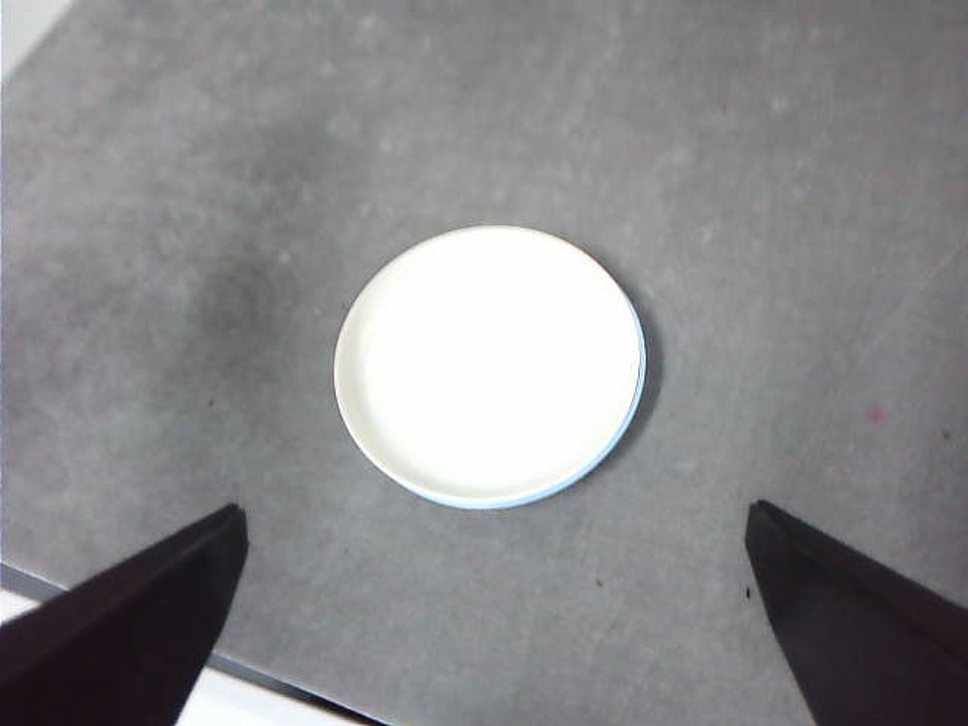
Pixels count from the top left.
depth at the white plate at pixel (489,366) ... 0.477 metres
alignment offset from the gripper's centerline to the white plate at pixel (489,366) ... 0.005 metres left / 0.104 metres down
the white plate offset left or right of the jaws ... 0.005 metres left
